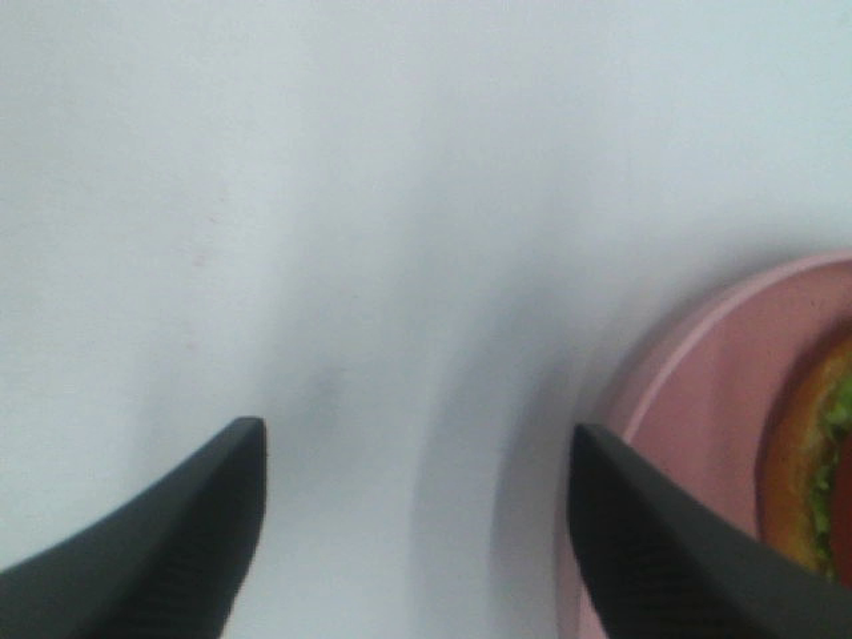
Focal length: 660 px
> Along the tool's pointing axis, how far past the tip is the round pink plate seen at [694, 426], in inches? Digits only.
2.4
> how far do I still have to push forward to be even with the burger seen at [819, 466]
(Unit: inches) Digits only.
2.1
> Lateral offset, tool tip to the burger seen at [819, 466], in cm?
right by 10.9
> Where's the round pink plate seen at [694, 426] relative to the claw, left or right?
right
